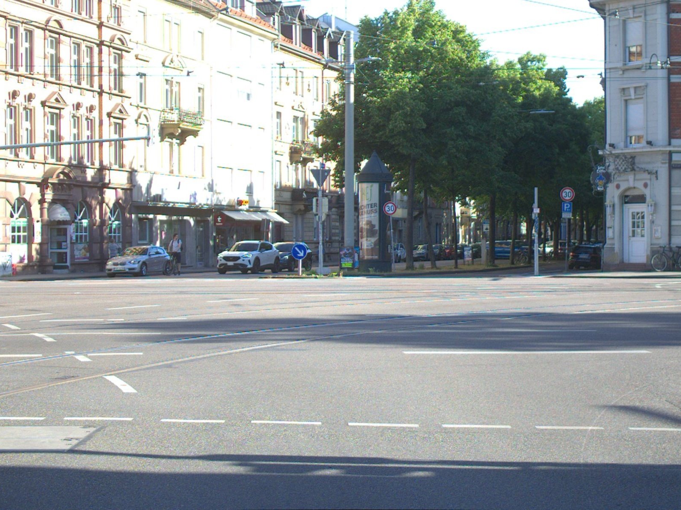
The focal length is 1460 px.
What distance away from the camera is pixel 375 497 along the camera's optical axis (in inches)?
321

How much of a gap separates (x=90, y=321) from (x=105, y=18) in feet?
171

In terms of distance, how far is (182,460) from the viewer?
909 cm

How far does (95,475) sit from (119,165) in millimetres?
66058

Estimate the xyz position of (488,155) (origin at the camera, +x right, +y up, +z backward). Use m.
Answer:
(7.05, 4.72, -69.19)

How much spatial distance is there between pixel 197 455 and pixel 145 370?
5.35 meters

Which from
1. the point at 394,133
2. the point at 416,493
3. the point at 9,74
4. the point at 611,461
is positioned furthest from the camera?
the point at 394,133

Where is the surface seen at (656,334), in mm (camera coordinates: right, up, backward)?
(4305, -1072, -19848)

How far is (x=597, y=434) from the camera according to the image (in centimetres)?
1071

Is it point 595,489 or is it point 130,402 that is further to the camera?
point 130,402

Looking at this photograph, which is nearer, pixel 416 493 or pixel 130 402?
pixel 416 493

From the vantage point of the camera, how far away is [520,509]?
7.84m

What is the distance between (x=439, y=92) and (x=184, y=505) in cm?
6154

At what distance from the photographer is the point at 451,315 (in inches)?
957

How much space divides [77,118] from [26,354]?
5473cm

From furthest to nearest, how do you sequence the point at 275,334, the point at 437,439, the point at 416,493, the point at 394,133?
1. the point at 394,133
2. the point at 275,334
3. the point at 437,439
4. the point at 416,493

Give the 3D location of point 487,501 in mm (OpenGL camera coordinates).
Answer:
(810, -1351, -8046)

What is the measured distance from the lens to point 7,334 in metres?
19.5

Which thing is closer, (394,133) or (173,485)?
(173,485)

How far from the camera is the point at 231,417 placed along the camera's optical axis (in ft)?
36.9

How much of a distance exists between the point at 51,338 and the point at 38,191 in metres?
48.5

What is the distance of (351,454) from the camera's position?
31.4ft

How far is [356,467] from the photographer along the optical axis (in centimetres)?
916
